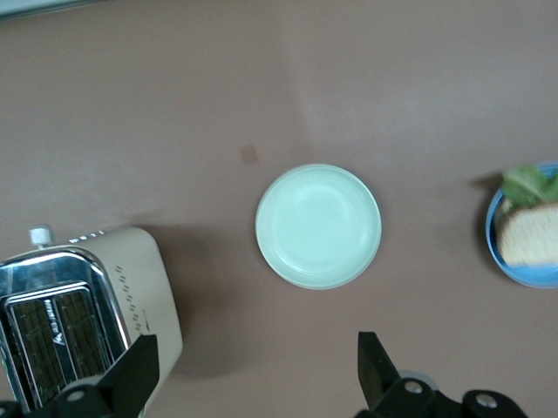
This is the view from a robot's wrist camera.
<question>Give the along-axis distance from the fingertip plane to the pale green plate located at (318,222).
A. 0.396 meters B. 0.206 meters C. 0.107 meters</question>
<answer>A.</answer>
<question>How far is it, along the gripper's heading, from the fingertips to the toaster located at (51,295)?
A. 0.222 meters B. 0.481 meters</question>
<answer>A.</answer>
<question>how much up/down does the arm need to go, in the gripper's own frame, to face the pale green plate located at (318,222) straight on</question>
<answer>Up by 0.012 meters.</answer>
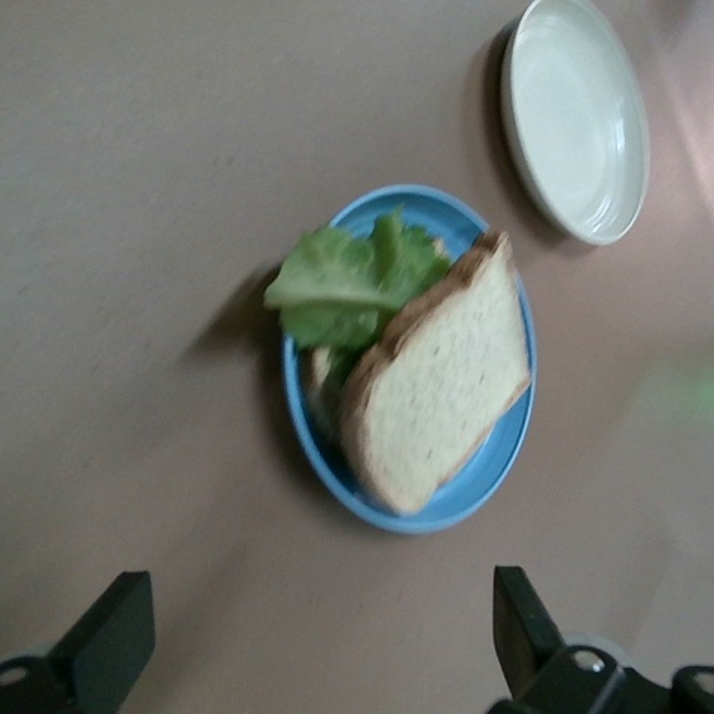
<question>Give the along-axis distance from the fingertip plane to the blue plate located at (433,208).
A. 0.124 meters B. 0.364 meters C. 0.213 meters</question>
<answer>C.</answer>
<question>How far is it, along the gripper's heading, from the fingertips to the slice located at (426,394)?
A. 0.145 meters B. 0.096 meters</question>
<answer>A.</answer>
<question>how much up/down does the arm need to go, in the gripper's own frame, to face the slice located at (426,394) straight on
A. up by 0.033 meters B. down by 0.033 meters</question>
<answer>A.</answer>
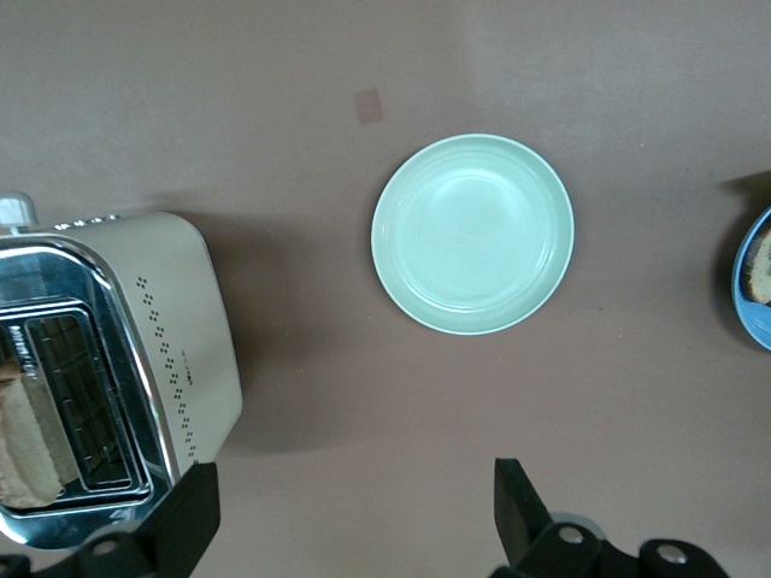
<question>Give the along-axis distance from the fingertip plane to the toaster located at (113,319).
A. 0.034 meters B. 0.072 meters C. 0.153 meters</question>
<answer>C.</answer>
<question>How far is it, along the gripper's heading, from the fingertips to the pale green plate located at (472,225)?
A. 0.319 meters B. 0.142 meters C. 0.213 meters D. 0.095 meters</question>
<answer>A.</answer>
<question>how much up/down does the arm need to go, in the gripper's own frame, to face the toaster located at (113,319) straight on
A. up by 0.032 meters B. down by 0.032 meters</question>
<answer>A.</answer>
